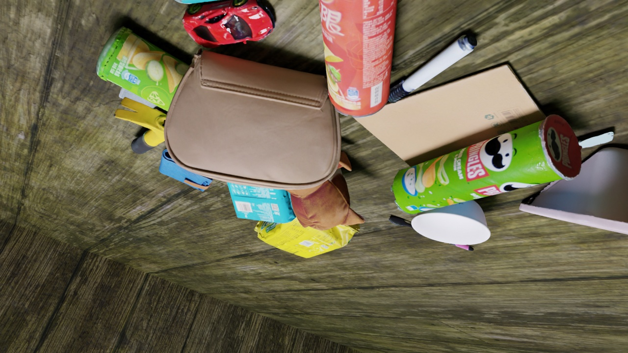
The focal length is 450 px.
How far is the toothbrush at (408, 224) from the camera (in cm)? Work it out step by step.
Edge pixels: (389, 217), (473, 248)
True span parallel to the image plane ≈ 17.8 cm
Apparent span = √((473 - 389)² + (248 - 217)²) = 90 px
Distance from the camera = focal length × true span / apparent span = 450 × 17.8 / 90 = 89.0 cm
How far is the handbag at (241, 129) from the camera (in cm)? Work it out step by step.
Edge pixels: (165, 121), (339, 121)
True span parallel to the image plane ≈ 21.0 cm
Apparent span = 339 - 165 = 174 px
Distance from the camera = focal length × true span / apparent span = 450 × 21.0 / 174 = 54.3 cm
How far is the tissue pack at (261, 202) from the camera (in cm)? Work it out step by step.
Edge pixels: (227, 183), (295, 218)
True span parallel to the image plane ≈ 14.2 cm
Apparent span = √((295 - 227)² + (218 - 183)²) = 76 px
Distance from the camera = focal length × true span / apparent span = 450 × 14.2 / 76 = 84.1 cm
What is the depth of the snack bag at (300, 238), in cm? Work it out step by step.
Edge pixels: (254, 228), (351, 239)
True span parallel to the image plane ≈ 21.2 cm
Apparent span = √((351 - 254)² + (239 - 228)²) = 98 px
Distance from the camera = focal length × true span / apparent span = 450 × 21.2 / 98 = 97.3 cm
